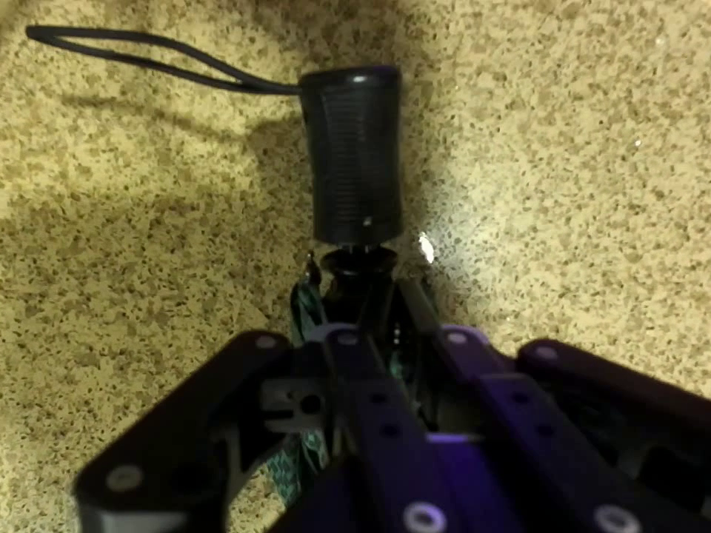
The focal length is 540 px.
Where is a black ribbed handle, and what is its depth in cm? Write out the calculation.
Pixel: (347, 97)
Edges: (349, 69), (360, 245)
Span in pixels = √((360 − 349)² + (245 − 69)²) = 176 px
Actual span ≈ 5.1 cm
Distance = focal length × actual span ÷ span in pixels = 540 × 5.1 ÷ 176 = 15.6 cm
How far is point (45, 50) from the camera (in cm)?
27.5
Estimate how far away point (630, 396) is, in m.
0.106
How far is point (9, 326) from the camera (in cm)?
27.8
